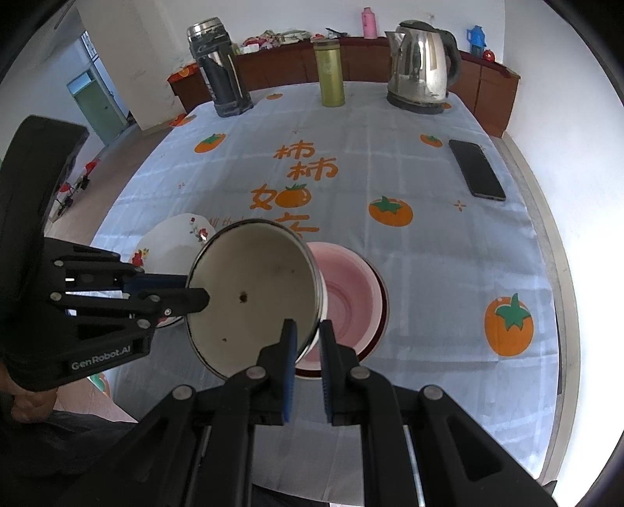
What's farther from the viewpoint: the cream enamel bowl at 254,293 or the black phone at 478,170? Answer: The black phone.
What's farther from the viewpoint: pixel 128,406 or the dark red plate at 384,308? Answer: Pixel 128,406.
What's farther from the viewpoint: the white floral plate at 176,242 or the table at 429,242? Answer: The white floral plate.
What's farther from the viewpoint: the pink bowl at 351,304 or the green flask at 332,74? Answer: The green flask.
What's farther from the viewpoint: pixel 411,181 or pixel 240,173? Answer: Pixel 240,173.
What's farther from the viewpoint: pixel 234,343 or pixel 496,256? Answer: Pixel 496,256.
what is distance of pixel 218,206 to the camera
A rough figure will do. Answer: 38 centimetres.
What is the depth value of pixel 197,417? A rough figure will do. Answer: 6 centimetres.
